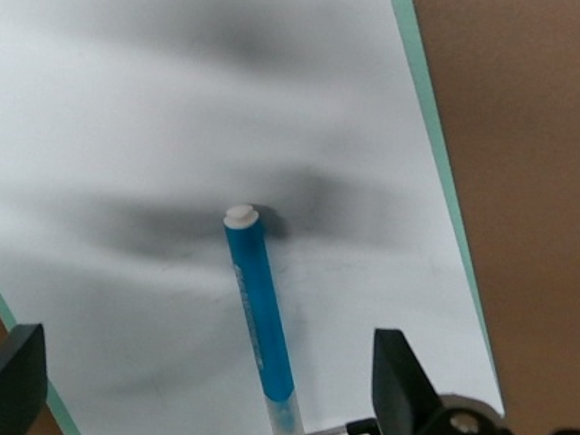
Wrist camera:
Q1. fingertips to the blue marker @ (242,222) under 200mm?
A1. Yes.

